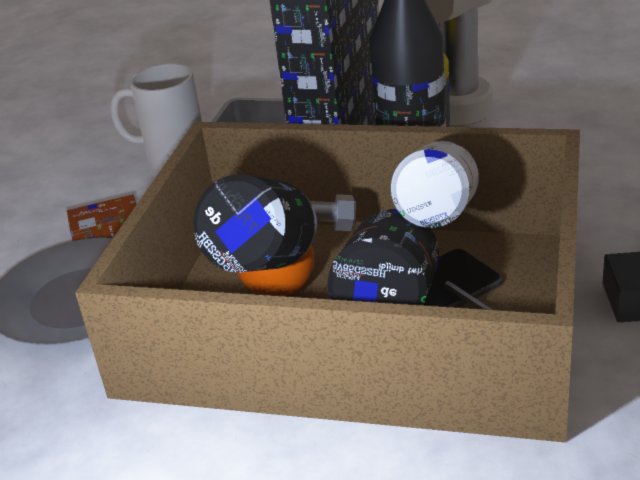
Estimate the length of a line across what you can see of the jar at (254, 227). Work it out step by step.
Real size ≈ 7.9 cm
Endpoints: (249, 271), (260, 177)
Size in the image = √((260 − 249)² + (271 − 177)²) = 95 px
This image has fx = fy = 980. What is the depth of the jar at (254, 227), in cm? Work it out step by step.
Distance = focal length × real size ÷ size in the image = 980 × 7.9 ÷ 95 = 81.5 cm
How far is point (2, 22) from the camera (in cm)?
170.7
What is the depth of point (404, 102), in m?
1.012
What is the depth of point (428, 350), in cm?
75.9
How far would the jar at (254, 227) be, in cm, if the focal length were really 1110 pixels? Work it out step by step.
Distance = focal length × real size ÷ size in the image = 1110 × 7.9 ÷ 95 = 92.3 cm
